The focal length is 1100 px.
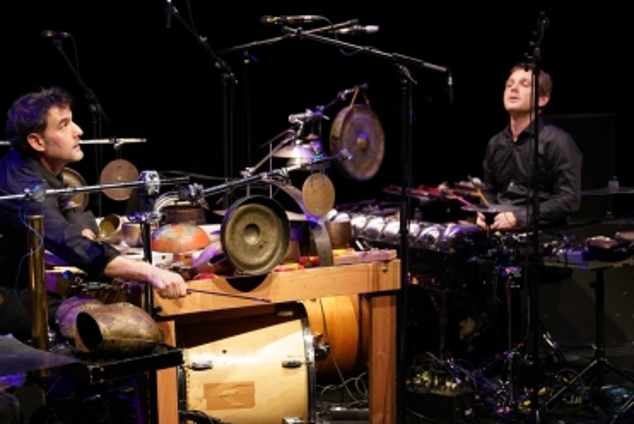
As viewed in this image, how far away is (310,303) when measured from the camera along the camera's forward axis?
6520mm

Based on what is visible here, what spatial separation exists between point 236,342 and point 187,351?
0.78 ft

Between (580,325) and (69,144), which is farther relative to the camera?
(580,325)

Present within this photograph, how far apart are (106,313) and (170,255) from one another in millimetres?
1010

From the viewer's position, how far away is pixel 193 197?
15.3 ft

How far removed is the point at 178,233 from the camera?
5.38 meters

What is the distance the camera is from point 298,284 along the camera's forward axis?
5.36m

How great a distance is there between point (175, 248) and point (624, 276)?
396 centimetres

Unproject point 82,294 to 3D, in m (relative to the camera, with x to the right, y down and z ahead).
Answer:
(-1.09, 0.38, 5.09)

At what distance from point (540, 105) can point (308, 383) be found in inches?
99.5

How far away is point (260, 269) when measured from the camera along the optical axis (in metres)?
5.15

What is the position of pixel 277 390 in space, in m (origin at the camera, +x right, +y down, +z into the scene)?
(-0.18, 0.84, 5.15)

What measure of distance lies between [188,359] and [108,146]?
114 inches

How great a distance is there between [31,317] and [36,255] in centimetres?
34

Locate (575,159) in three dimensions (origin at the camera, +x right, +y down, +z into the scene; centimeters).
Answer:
(154, -31, 672)

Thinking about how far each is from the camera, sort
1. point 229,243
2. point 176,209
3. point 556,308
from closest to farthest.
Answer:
point 229,243, point 176,209, point 556,308

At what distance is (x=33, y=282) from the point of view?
14.7ft

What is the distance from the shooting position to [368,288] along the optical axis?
5.63m

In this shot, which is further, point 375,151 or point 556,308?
point 556,308

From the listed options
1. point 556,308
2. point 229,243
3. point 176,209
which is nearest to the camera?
point 229,243

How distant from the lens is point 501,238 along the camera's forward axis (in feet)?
20.2

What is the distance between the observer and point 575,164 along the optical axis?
6.71 metres

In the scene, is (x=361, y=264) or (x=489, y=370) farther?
(x=489, y=370)
